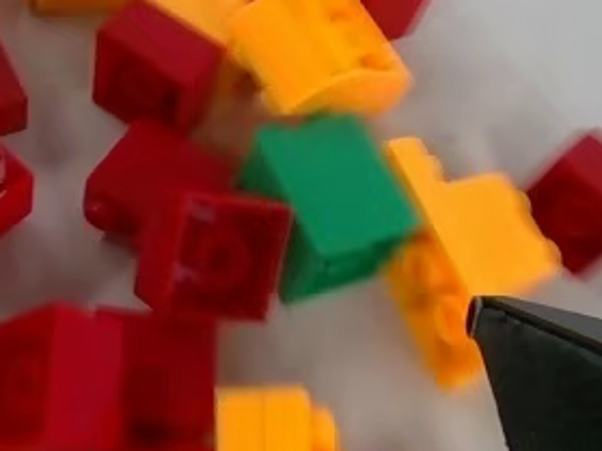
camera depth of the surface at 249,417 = 16.2cm
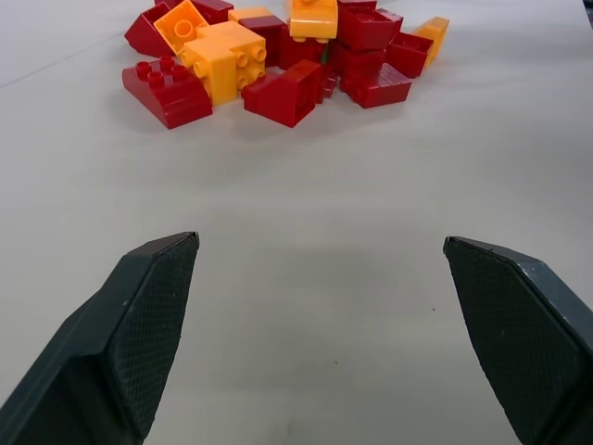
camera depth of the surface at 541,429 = 6.4cm
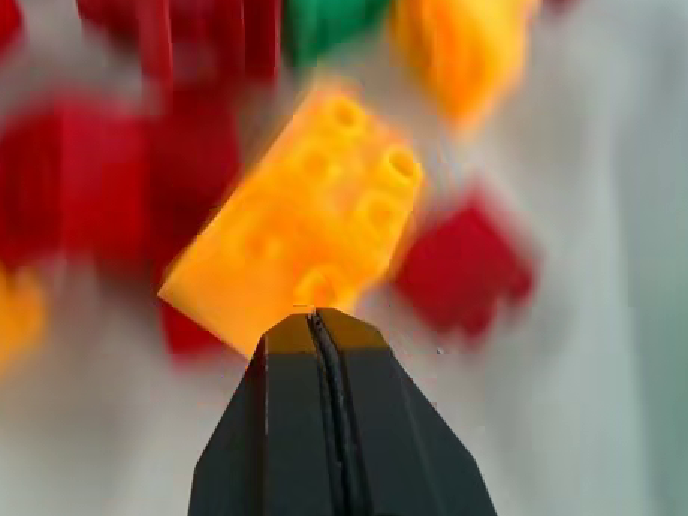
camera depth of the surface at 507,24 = 16.4cm
